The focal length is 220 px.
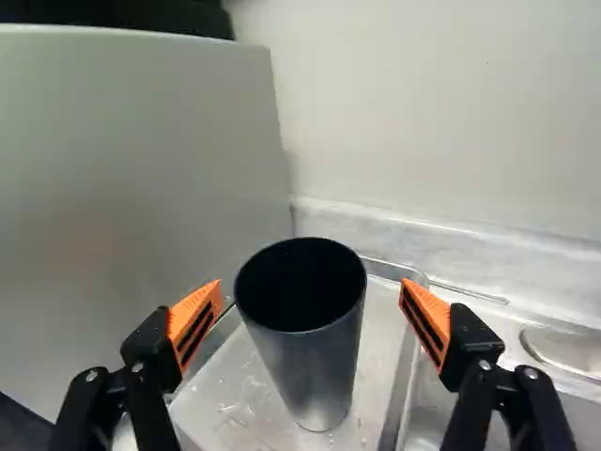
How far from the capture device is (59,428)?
3.05 inches

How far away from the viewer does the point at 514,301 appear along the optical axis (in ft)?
1.050

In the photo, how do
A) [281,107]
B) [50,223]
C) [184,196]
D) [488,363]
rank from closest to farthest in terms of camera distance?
[488,363], [50,223], [184,196], [281,107]

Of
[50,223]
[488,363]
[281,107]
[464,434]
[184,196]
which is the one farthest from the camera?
[281,107]

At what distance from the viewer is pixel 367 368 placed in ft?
0.843

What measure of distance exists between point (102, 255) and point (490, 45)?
16.69 inches

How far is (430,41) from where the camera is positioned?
0.257m

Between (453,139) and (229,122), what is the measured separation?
0.282 meters

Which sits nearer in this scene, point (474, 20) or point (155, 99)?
point (155, 99)

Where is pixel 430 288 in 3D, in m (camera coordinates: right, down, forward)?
(0.192, 0.086, 0.352)

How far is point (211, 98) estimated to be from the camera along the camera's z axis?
0.223 m

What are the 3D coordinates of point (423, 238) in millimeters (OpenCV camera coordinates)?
(181, 6, 351)

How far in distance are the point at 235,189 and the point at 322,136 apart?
18.5cm

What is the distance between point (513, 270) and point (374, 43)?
0.359 metres

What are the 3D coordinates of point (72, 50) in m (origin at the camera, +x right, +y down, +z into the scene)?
(-0.146, -0.114, 0.132)

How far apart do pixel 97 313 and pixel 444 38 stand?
17.21 inches

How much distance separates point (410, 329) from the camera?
0.928 ft

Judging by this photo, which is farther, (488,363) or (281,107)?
(281,107)

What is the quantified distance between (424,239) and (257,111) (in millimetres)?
302

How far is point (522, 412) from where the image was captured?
94mm

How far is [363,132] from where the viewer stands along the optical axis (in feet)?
1.123

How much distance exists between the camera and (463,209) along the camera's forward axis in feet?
1.086

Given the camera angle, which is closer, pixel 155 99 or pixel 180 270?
pixel 155 99
